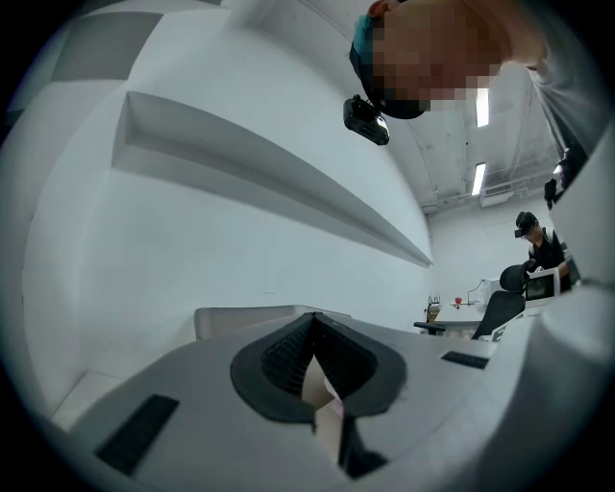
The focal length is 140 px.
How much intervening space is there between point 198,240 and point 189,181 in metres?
0.187

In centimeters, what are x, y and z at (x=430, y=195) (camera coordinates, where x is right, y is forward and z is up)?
(299.9, 289.0, 120.7)

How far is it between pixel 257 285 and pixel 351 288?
528 millimetres

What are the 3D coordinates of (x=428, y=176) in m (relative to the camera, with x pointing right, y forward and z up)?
(2.416, 2.328, 1.390)

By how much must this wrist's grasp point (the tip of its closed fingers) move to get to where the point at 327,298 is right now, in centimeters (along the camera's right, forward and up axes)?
(7.1, 52.5, -19.4)

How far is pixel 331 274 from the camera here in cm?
67.8

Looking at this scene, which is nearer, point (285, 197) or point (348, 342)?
point (348, 342)

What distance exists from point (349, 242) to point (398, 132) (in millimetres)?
2059

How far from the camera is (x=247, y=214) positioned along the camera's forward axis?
458mm

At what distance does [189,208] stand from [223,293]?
0.865 ft

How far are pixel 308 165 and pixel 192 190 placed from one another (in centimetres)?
38.7

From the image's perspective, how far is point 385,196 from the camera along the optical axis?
1015mm

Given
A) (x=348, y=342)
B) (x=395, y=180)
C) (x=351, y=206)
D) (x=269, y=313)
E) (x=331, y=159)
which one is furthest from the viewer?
(x=395, y=180)

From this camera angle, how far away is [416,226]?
1895 millimetres

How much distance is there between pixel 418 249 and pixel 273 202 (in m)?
2.039

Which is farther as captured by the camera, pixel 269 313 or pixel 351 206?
pixel 351 206

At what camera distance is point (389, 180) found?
1247 millimetres

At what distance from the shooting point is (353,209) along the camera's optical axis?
794 millimetres

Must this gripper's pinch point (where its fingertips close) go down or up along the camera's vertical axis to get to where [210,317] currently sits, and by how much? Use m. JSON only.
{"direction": "down", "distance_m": 0.134}

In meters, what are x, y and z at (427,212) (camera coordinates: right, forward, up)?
(3.549, 3.654, 0.950)

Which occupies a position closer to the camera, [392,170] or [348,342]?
[348,342]

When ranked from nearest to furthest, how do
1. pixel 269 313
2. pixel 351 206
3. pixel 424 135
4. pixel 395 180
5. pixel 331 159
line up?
pixel 269 313 < pixel 331 159 < pixel 351 206 < pixel 395 180 < pixel 424 135

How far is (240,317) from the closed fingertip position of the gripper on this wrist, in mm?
367

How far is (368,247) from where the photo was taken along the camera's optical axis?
98.5 cm

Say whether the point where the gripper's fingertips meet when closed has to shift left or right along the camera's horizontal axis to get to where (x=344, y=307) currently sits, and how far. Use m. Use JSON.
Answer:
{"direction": "right", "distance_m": 0.171}

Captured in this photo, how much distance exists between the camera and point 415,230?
1775mm

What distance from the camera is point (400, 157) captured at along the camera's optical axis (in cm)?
203.7
